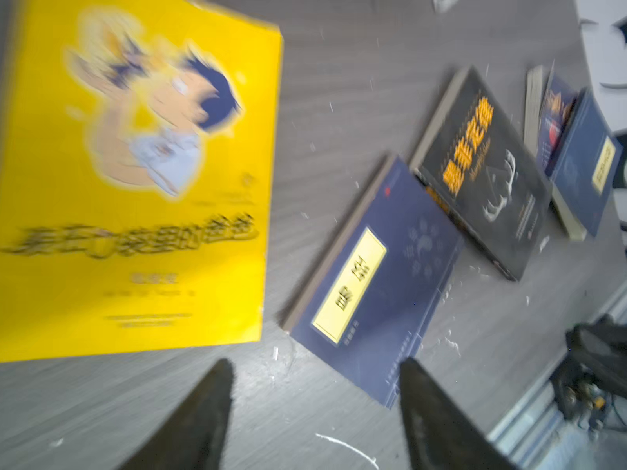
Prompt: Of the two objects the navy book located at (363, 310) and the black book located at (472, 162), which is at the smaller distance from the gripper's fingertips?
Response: the navy book

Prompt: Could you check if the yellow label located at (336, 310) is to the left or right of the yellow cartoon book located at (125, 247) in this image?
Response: right

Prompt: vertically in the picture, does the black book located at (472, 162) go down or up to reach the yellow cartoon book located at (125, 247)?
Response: down

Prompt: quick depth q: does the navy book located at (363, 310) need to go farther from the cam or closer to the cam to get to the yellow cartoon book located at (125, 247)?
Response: closer

